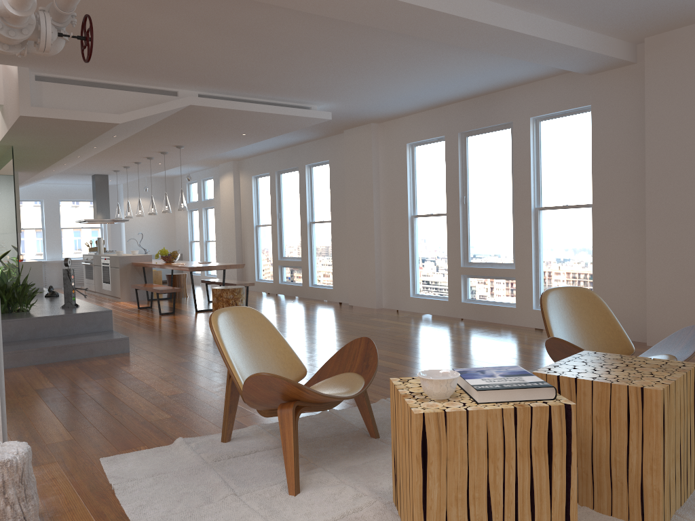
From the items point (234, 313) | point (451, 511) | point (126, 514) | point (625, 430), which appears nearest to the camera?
point (451, 511)

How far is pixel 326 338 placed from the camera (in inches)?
252

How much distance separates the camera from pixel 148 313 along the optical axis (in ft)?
29.9

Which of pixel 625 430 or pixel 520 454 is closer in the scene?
pixel 520 454

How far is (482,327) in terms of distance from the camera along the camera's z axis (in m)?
6.87

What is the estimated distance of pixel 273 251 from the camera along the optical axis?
1156cm

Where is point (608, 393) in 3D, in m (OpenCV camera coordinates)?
(0.99, 0.50, 2.27)

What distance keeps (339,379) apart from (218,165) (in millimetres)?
10868

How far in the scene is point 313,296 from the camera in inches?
412

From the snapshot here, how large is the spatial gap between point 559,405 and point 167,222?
1485 centimetres

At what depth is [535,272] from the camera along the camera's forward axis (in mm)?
6730

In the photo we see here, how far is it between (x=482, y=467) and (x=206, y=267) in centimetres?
724

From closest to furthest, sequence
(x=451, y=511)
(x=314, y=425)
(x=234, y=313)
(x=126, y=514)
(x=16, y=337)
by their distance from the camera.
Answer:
(x=451, y=511) < (x=126, y=514) < (x=234, y=313) < (x=314, y=425) < (x=16, y=337)

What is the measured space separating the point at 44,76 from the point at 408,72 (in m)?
3.50

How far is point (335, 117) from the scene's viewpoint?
8.19 meters

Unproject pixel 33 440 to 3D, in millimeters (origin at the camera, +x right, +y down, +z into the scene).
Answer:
(-1762, 1012, 3379)

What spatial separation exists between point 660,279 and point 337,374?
3684mm

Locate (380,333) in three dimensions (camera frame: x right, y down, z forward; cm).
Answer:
(36, 81, 666)

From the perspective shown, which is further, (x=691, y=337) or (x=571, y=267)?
(x=571, y=267)

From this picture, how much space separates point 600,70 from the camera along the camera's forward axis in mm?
5838

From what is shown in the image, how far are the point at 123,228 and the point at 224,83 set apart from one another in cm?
1009

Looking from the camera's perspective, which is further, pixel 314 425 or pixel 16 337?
pixel 16 337

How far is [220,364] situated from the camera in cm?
526
